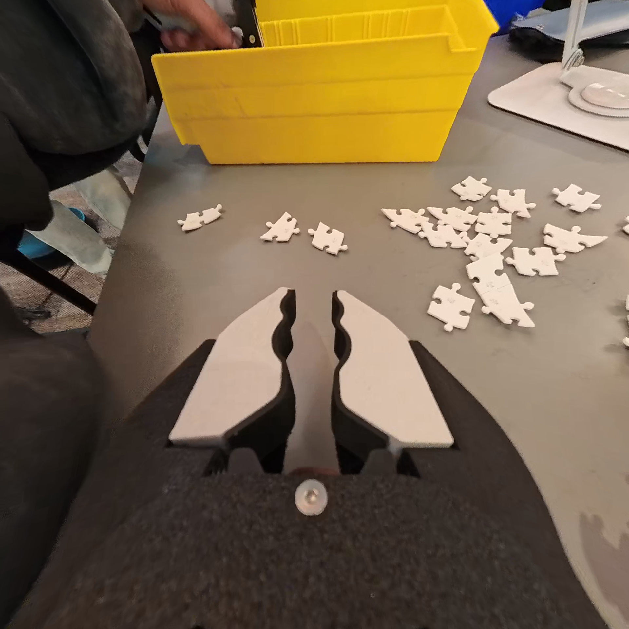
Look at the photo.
The difference in camera distance, the spot at column 251, row 216 minus the spot at column 152, row 460, is 0.209 metres.
Between the spot at column 299, row 8 and the spot at column 418, row 182, the one that comes first in depth is the spot at column 418, row 182.
The distance between the lens and the spot at column 569, row 514 is 0.128 metres.
Looking through the camera, the spot at column 466, row 355 is about 0.174 metres away.
The distance between the lens and the spot at column 216, row 335 is 0.200 metres.
